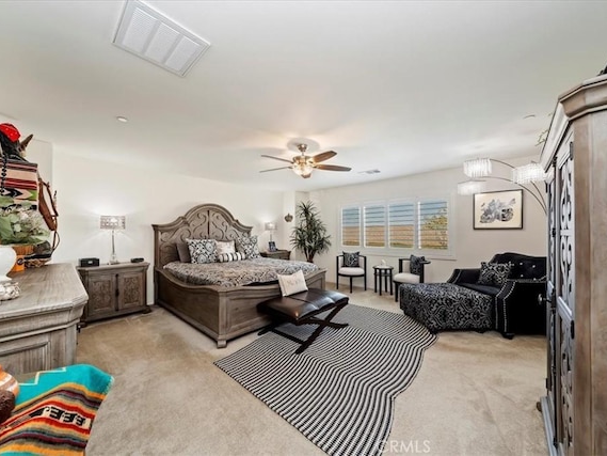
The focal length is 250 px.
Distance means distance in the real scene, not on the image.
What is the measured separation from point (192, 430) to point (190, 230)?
3801 mm

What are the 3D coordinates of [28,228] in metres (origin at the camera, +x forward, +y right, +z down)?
(1.41, -1.60, 0.00)

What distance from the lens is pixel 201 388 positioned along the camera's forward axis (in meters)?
2.14

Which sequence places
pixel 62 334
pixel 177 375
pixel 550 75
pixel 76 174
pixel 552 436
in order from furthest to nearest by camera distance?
1. pixel 76 174
2. pixel 177 375
3. pixel 550 75
4. pixel 552 436
5. pixel 62 334

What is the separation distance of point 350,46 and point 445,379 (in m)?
2.80

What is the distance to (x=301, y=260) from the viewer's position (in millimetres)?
6865

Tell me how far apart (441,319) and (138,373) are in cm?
352

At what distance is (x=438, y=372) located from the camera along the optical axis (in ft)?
8.04

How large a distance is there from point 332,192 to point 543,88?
15.4ft

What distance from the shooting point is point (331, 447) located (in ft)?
5.22

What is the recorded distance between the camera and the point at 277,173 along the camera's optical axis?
15.8ft

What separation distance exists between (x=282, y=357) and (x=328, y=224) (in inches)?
173

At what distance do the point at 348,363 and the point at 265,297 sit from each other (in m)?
1.37

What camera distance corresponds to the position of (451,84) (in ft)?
6.69

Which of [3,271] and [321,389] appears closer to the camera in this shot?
[3,271]

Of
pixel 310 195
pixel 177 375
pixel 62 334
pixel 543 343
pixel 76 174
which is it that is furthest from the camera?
pixel 310 195

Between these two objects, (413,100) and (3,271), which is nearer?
(3,271)

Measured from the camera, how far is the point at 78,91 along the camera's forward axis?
6.53 ft

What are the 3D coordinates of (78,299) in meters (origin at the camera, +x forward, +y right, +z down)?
(0.90, -0.83, 0.26)

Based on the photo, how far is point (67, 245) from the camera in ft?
12.1

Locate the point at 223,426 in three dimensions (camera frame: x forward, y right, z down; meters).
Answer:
(1.74, -0.57, 1.39)

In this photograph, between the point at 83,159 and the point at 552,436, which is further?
the point at 83,159

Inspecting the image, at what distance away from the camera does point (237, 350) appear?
2.81 metres
